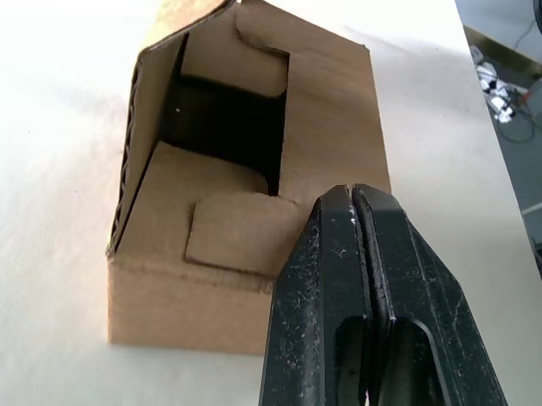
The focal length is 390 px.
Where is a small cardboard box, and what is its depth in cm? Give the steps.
Location: (254, 114)
Endpoints: (229, 351), (279, 9)
Size in the image = √((279 - 229)² + (351 - 9)²) = 346 px
Real size ≈ 12.3 cm
Depth = focal length × real size / size in the image = 390 × 12.3 / 346 = 13.9 cm
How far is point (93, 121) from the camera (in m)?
0.153
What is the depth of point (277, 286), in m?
0.063
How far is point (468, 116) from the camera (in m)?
0.271
